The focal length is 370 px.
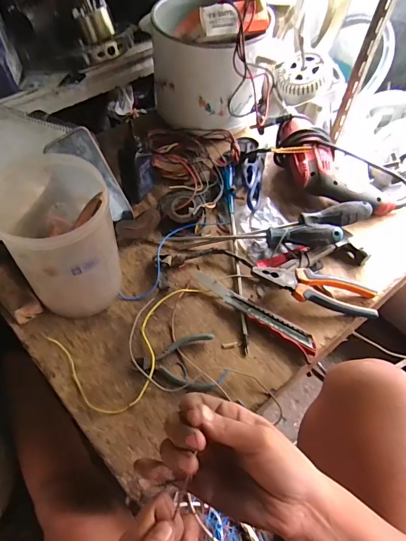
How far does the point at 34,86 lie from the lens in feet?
2.297

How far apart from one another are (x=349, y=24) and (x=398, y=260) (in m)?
0.733

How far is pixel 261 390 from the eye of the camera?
47.8 centimetres

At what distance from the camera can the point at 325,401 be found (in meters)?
0.420

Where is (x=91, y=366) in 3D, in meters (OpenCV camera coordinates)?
(-0.151, 0.130, 0.489)

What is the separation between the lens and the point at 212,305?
0.554 metres

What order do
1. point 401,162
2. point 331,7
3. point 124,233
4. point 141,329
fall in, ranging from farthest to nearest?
point 331,7 > point 401,162 > point 124,233 > point 141,329

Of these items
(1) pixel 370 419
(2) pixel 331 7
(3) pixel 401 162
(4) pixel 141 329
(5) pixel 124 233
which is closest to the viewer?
(1) pixel 370 419

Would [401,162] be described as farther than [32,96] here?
Yes

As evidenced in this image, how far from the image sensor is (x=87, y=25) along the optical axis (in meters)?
0.710

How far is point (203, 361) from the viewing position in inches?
19.92

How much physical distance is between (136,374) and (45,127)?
1.333ft

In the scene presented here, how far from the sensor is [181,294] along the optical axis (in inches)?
22.15

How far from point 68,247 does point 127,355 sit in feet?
0.571

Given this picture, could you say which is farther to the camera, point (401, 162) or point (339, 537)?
point (401, 162)

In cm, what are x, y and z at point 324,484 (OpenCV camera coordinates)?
(9.1, 16.1, 26.8)

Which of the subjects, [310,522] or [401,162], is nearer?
[310,522]

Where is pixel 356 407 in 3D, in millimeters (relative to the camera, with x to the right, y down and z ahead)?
(163, 147, 393)

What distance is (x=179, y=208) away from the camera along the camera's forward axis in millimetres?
650

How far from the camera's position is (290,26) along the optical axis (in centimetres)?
88.3

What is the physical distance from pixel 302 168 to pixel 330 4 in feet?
2.112

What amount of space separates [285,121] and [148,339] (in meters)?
0.488

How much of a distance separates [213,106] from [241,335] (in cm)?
43.7
